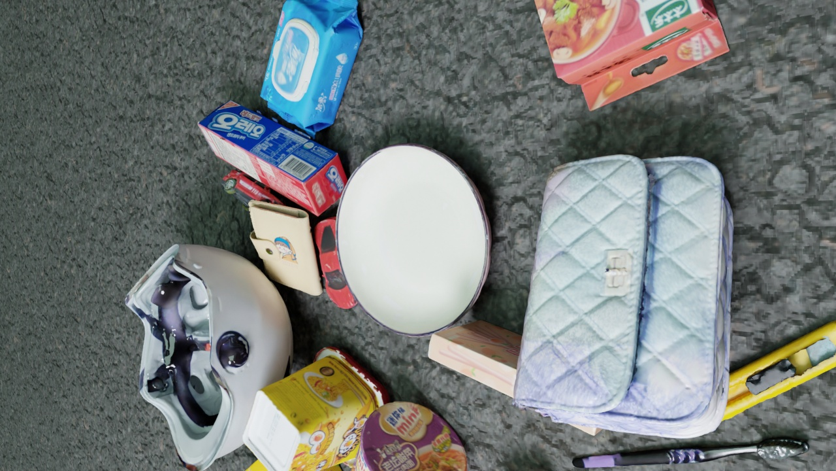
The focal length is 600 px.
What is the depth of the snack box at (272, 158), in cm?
70.3
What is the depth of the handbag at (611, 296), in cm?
42.2
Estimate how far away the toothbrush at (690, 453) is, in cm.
47.8
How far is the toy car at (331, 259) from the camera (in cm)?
68.3
